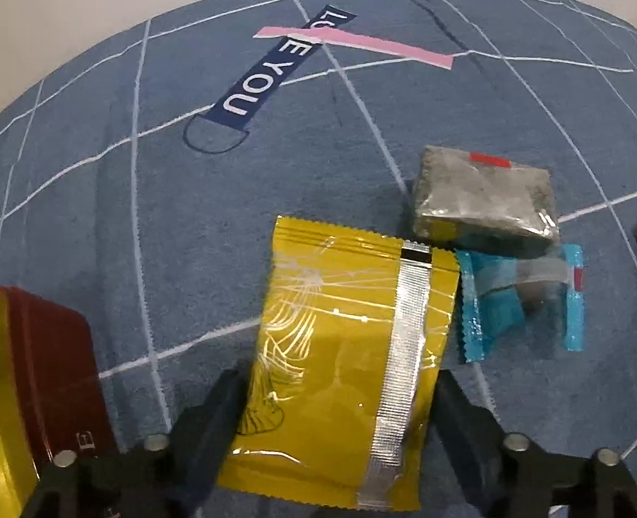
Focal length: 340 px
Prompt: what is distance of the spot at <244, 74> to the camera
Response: 179 mm.

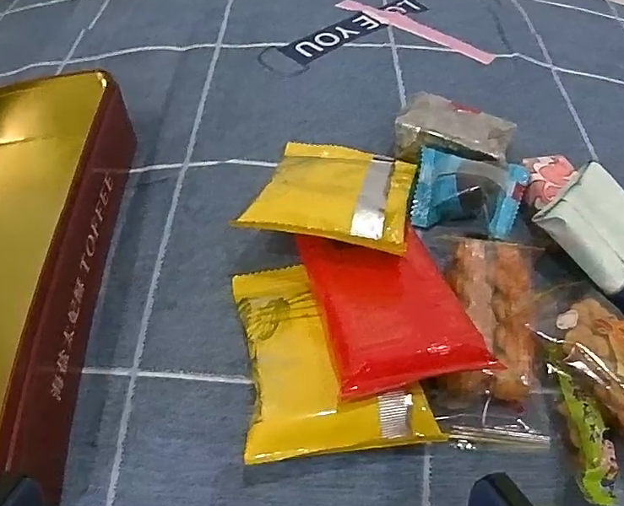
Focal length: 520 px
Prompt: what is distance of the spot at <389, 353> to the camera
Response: 182 mm.

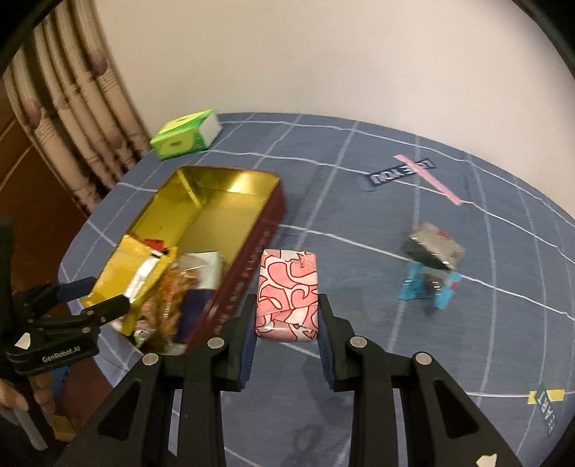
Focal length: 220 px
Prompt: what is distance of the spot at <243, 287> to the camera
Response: 216 mm.

